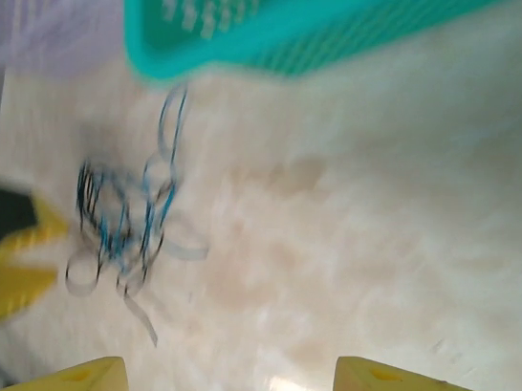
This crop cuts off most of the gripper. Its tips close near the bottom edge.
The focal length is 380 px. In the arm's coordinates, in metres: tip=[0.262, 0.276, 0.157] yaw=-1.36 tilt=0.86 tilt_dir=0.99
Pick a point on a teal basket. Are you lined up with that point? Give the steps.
Teal basket: pixel (280, 37)
Going straight down, the gripper lands at: (394, 321)
Error right in the picture ≈ -0.006 m
Error up in the picture ≈ 0.113 m
Picture right, in the arm's axes = (cos(yaw), sin(yaw)) = (cos(-1.36), sin(-1.36)) = (0.209, -0.978)
Picture up, in the arm's axes = (-sin(yaw), cos(yaw)) = (0.978, 0.209)
Move = error right * picture right + error up * picture up = -0.006 * (0.209, -0.978) + 0.113 * (0.978, 0.209) = (0.109, 0.029) m
Goal = tip + move = (0.262, 0.276) + (0.109, 0.029) = (0.371, 0.305) m
Distance to move = sqrt(0.109^2 + 0.029^2) = 0.113 m
Lined up (within 0.02 m)? 0.113 >= 0.02, so no
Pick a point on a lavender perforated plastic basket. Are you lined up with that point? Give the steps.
Lavender perforated plastic basket: pixel (59, 38)
Going straight down, the gripper lands at: (394, 321)
Error right in the picture ≈ -0.255 m
Error up in the picture ≈ 0.240 m
Picture right, in the arm's axes = (cos(yaw), sin(yaw)) = (cos(-1.36), sin(-1.36)) = (0.209, -0.978)
Picture up, in the arm's axes = (-sin(yaw), cos(yaw)) = (0.978, 0.209)
Move = error right * picture right + error up * picture up = -0.255 * (0.209, -0.978) + 0.240 * (0.978, 0.209) = (0.181, 0.300) m
Goal = tip + move = (0.262, 0.276) + (0.181, 0.300) = (0.443, 0.576) m
Distance to move = sqrt(0.181^2 + 0.300^2) = 0.350 m
Lined up (within 0.02 m)? 0.350 >= 0.02, so no
